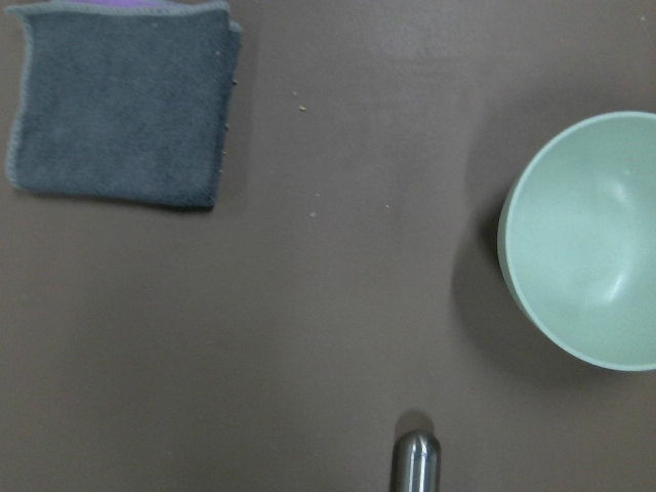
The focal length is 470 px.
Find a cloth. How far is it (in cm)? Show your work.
Position in the image: (121, 118)
Edge pixels: (22, 102), (228, 103)
Size in pixels = sqrt((228 - 22)**2 + (103 - 102)**2) = 206 px
Real size ~ 12.0 cm
Depth = focal length * real size / size in pixels = 470 * 12.0 / 206 = 27.4 cm
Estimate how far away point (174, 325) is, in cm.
28.7
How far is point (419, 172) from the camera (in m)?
0.293
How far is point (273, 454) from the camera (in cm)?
28.6
